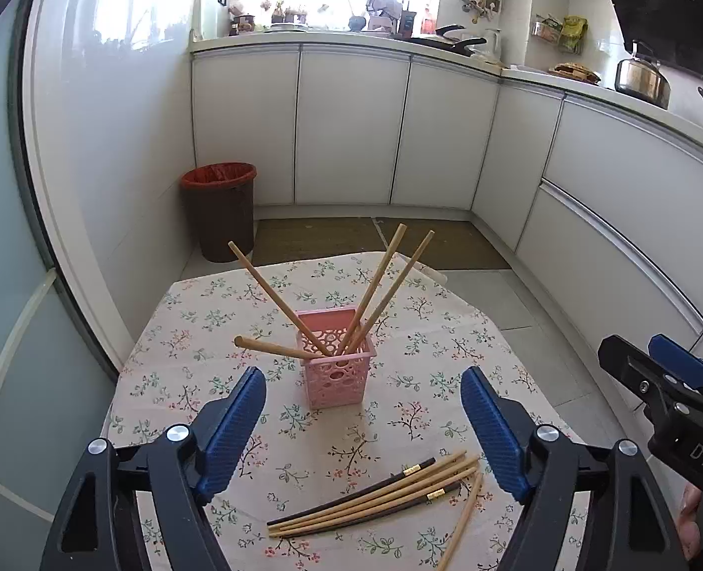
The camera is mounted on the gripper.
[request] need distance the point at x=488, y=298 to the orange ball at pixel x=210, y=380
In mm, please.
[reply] not in frame
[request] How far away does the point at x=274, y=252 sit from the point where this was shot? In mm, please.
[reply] 1096
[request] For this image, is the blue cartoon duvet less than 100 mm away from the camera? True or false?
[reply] not visible
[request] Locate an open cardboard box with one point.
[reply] not found
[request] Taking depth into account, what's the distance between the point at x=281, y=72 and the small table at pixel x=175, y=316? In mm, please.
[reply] 915
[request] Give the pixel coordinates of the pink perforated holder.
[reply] x=337, y=360
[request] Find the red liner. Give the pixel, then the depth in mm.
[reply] x=229, y=173, 1029 mm
